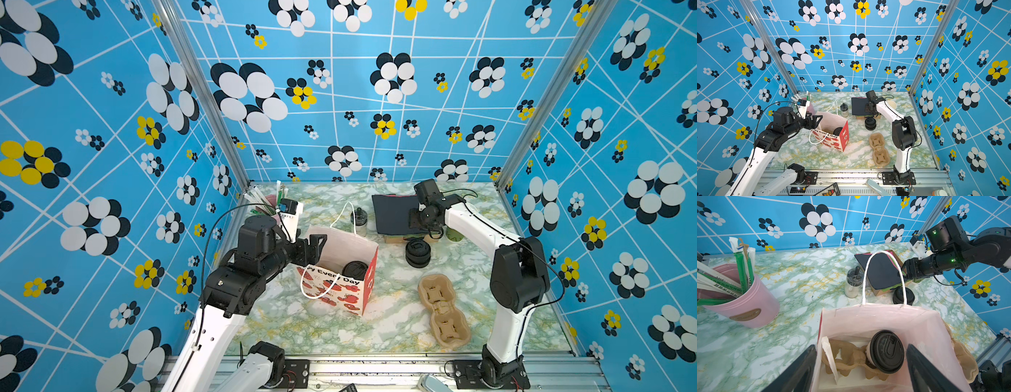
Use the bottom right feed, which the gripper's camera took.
1. Exercise: find the lateral displacement from the fingertips to the cardboard carrier at pixel x=844, y=355.
A: 5 centimeters to the right
B: 5 centimeters to the left
B
2. wrist cam: the cardboard carrier at pixel x=844, y=355 above or below the jaws' center line, how far
A: 24 centimeters down
B: 24 centimeters up
A
3. What lateral offset separates the coffee at pixel x=887, y=351 from the gripper's fingertips?
A: 7 centimeters to the right
B: 7 centimeters to the left
A
4. vertical offset of the coffee at pixel x=887, y=351 from the tool axis in the gripper's frame?
A: 16 centimeters up
B: 16 centimeters down
B
5. how much further forward from fingertips to the coffee at pixel x=887, y=351
A: 5 centimeters
B: 11 centimeters
C: 2 centimeters
B
6. how far forward must the claw go to be level with the cardboard carrier at pixel x=844, y=355
A: 30 centimeters
B: 8 centimeters
C: 58 centimeters
D: 15 centimeters
D
